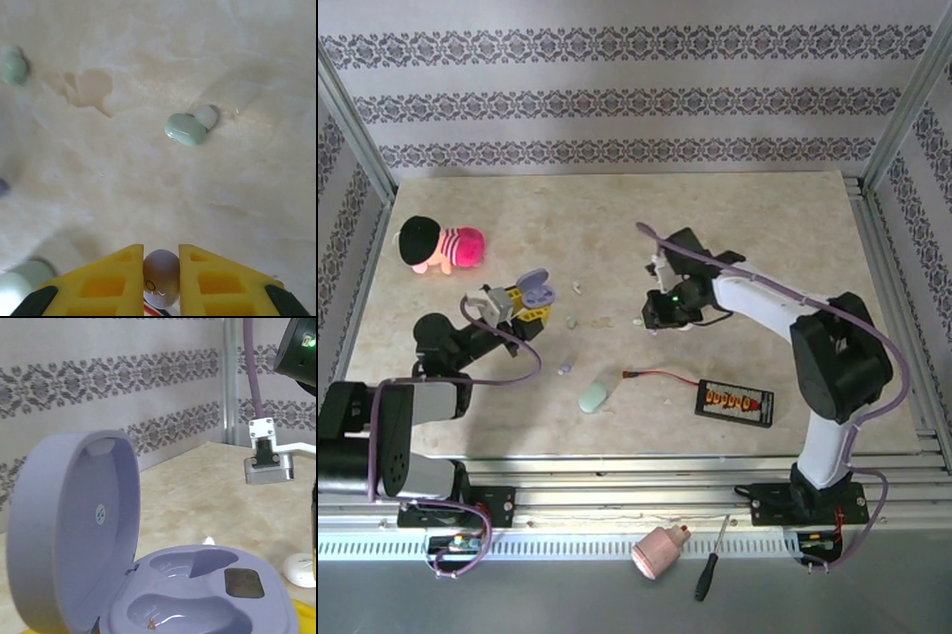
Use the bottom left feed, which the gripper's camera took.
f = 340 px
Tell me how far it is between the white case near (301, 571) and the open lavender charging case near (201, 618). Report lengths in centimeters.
32.0 centimeters

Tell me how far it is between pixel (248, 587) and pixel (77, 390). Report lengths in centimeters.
58.4 centimeters

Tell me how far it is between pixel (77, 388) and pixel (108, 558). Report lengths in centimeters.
55.7 centimeters

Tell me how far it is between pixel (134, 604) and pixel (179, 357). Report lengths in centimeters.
77.3 centimeters

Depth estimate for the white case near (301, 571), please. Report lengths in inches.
13.6 inches

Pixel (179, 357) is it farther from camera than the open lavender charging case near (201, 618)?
yes

